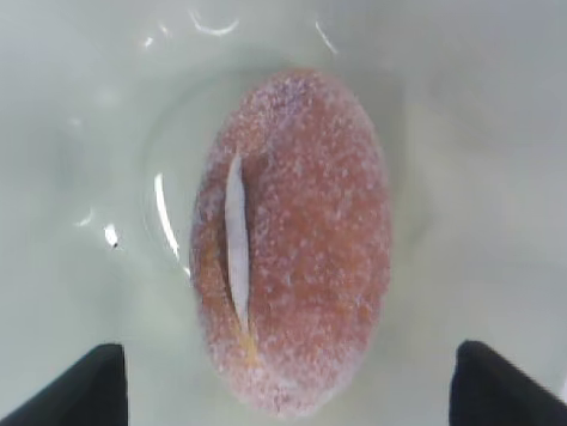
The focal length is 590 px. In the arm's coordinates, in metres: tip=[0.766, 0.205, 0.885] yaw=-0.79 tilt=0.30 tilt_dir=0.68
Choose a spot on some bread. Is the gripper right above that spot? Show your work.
Bread: pixel (292, 244)
Spot straight below the gripper: (282, 330)
Offset right in the image ≈ 0.003 m
Offset up in the image ≈ 0.025 m
Image right, in the arm's axes = (cos(yaw), sin(yaw)) = (cos(-0.79), sin(-0.79)) = (0.704, -0.710)
Image up, in the arm's axes = (-sin(yaw), cos(yaw)) = (0.710, 0.704)
Move = offset right × image right + offset up × image up = 0.003 × (0.704, -0.710) + 0.025 × (0.710, 0.704) = (0.020, 0.015) m
Goal = tip + move = (0.766, 0.205) + (0.020, 0.015) = (0.786, 0.220) m
Length of the move = √(0.020² + 0.015²) = 0.025 m
Lined up (within 0.02 m)? 0.025 ≥ 0.02, so no
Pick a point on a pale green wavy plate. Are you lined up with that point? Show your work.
Pale green wavy plate: pixel (14, 201)
Spot straight below the gripper: (282, 330)
Offset right in the image ≈ -0.085 m
Offset up in the image ≈ 0.035 m
Image right, in the arm's axes = (cos(yaw), sin(yaw)) = (cos(-0.79), sin(-0.79)) = (0.704, -0.710)
Image up, in the arm's axes = (-sin(yaw), cos(yaw)) = (0.710, 0.704)
Move = offset right × image right + offset up × image up = -0.085 × (0.704, -0.710) + 0.035 × (0.710, 0.704) = (-0.035, 0.085) m
Goal = tip + move = (0.766, 0.205) + (-0.035, 0.085) = (0.731, 0.290) m
Length of the move = √((-0.035)² + 0.085²) = 0.092 m
Lined up (within 0.02 m)? 0.092 ≥ 0.02, so no
